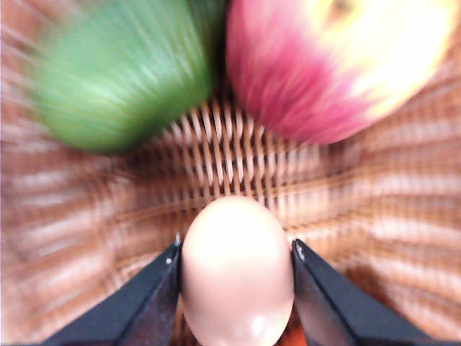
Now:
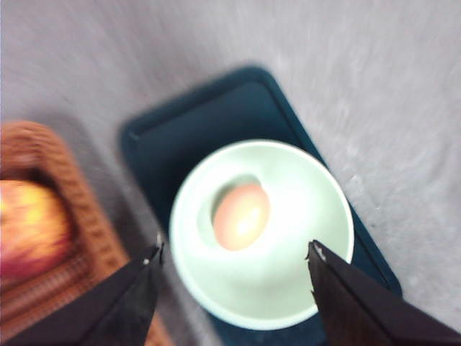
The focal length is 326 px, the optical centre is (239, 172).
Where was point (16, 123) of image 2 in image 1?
out of view
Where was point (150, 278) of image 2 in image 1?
on the gripper
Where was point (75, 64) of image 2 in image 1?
out of view
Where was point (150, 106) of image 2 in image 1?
out of view
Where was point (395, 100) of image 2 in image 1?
out of view
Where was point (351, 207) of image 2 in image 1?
out of view
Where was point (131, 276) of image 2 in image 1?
on the gripper
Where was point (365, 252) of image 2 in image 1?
out of view
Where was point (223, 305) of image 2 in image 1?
out of view
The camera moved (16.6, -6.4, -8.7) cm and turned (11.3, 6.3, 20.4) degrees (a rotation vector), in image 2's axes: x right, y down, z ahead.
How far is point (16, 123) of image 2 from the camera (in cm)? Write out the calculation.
Match in image 1: out of view, so can't triangulate
Estimated depth ≈ 24.2 cm
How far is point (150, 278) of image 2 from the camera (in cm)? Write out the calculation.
Match in image 1: it moves with the camera, so can't triangulate
Estimated depth ≈ 10.7 cm
